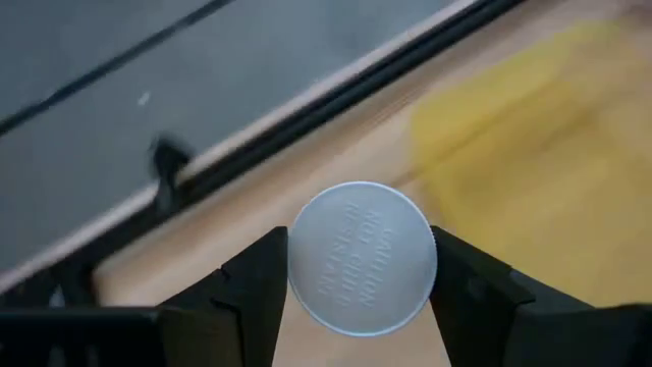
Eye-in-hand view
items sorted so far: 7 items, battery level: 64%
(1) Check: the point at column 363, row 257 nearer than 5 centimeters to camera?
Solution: No.
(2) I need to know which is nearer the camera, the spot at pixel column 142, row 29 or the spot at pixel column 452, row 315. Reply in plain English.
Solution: The spot at pixel column 452, row 315 is in front.
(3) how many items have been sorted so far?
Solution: 7 items
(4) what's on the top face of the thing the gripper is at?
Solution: raised lettering
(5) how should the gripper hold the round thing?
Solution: gently by its sides, without squeezing too hard
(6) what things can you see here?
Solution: a round white cap between black gripper fingers, a see-through yellow thing, a light wooden-looking surface and a grey area with a black edge.
